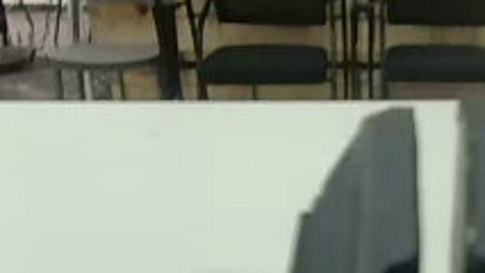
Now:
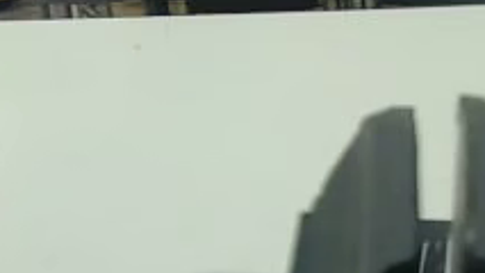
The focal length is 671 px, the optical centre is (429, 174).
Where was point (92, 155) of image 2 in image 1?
[103, 253]
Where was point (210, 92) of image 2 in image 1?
[224, 185]
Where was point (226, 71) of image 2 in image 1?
[240, 163]
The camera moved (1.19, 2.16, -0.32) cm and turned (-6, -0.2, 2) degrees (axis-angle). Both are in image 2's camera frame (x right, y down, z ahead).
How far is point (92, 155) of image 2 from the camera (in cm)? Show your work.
Same point in image 1: (103, 253)
Lens distortion: small
With the camera's turn undone = (103, 253) rotated by (6, 0.2, -2) degrees = (110, 193)
Disparity in y = 193 - 155 = 38 px
Pixels from centre = 193 - 174 = 19 px
Depth = (focal length * move down - pixels from centre * move ahead) / disparity = (671 * 2.16 - 19 * (-0.32)) / 38 = (1449.36 - (-6.08)) / 38 = 1455.44 / 38 = 38.3 cm
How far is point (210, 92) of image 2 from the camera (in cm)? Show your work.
Same point in image 1: (224, 185)
Lens distortion: small
With the camera's turn undone = (224, 185) rotated by (6, 0.2, -2) degrees = (225, 122)
Disparity in y = 122 - 92 = 30 px
Pixels from centre = 122 - 174 = -52 px
Depth = (focal length * move down - pixels from centre * move ahead) / disparity = (671 * 2.16 - (-52) * (-0.32)) / 30 = (1449.36 - 16.64) / 30 = 1432.72 / 30 = 47.8 cm
